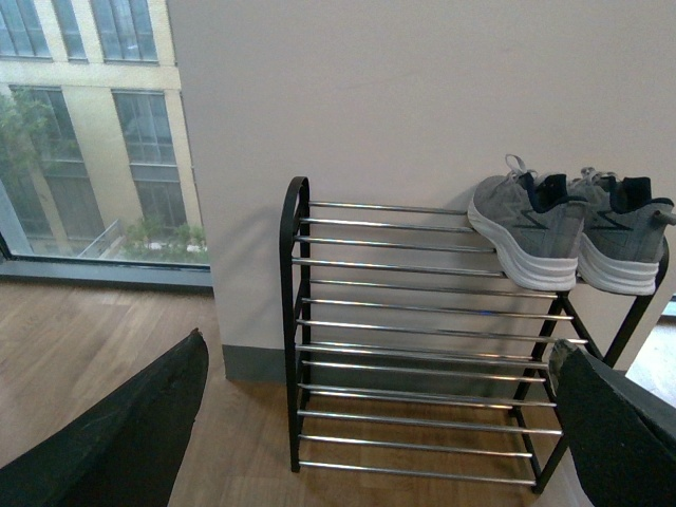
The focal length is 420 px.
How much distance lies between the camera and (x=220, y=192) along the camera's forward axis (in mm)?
641

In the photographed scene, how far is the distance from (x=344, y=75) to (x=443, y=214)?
0.776ft

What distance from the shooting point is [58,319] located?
121.6 centimetres

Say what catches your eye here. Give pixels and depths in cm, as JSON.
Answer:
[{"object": "wood floor", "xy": [86, 338], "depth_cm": 114.6}]

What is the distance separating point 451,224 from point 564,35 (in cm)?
26.8

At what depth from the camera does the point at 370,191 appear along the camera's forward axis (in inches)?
24.08

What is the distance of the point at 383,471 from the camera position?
742mm

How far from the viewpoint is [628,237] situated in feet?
1.364

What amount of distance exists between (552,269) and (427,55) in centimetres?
29.7

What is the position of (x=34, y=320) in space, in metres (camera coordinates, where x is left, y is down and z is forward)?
(0.879, 0.177, 1.213)

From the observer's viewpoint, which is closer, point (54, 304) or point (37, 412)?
point (37, 412)

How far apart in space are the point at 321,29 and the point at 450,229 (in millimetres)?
317

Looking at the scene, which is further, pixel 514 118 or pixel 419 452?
pixel 419 452

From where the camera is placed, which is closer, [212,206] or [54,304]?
[212,206]

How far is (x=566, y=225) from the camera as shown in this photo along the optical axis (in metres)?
0.429

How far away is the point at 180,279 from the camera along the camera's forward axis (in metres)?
1.369

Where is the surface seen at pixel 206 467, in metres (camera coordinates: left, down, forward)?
(0.241, 0.384, 0.773)

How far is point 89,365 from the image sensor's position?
3.484 ft
